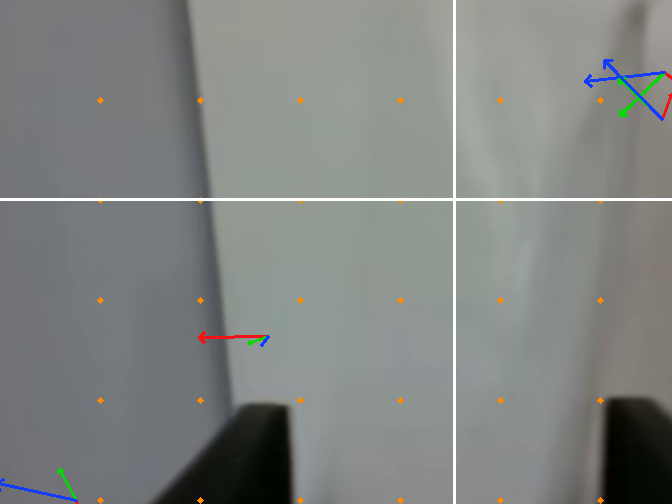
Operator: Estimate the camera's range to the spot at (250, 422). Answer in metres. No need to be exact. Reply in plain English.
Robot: The spot at (250, 422) is at a depth of 0.10 m.
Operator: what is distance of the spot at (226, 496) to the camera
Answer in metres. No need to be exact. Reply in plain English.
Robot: The camera sees the spot at (226, 496) at a depth of 0.08 m.
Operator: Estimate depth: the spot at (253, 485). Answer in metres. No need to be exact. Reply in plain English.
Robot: The spot at (253, 485) appears at a camera distance of 0.09 m.
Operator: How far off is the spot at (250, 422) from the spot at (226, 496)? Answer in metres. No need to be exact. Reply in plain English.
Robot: The direct distance between the spot at (226, 496) and the spot at (250, 422) works out to 0.02 m.
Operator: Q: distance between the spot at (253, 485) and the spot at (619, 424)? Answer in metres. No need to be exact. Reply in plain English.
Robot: Straight-line distance, the spot at (253, 485) to the spot at (619, 424): 0.05 m.
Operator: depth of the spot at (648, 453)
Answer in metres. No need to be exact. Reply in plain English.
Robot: The spot at (648, 453) sits 0.09 m from the camera.
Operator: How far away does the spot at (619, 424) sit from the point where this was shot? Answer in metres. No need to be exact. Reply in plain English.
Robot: The estimated depth of the spot at (619, 424) from the camera is 0.10 m.
